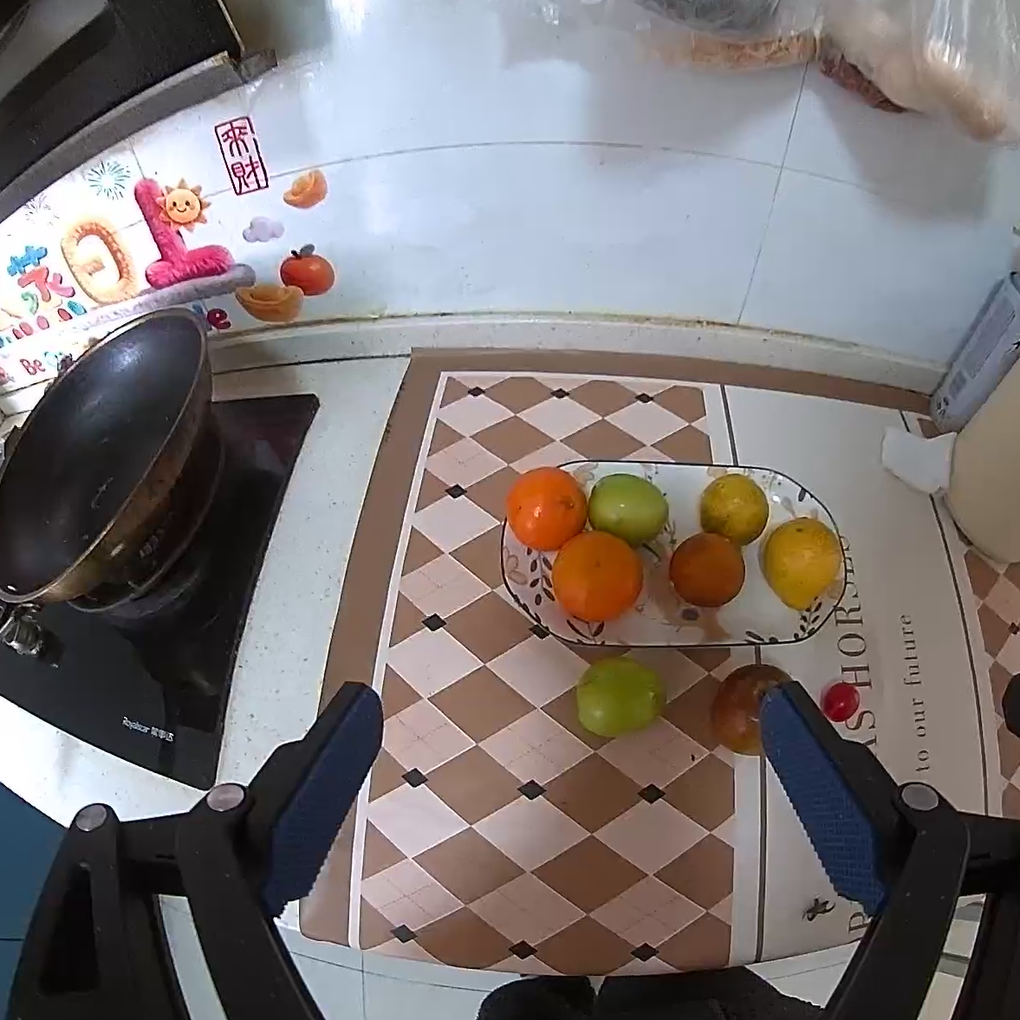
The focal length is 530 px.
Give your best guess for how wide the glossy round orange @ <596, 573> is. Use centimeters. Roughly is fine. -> about 6 cm
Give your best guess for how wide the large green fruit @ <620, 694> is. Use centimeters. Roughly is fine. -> about 6 cm
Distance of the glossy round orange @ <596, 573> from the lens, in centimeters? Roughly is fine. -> about 35 cm
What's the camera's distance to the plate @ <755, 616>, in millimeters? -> about 389 mm
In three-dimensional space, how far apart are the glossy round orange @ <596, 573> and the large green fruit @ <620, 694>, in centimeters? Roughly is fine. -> about 8 cm
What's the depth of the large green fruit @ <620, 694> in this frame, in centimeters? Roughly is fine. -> about 32 cm
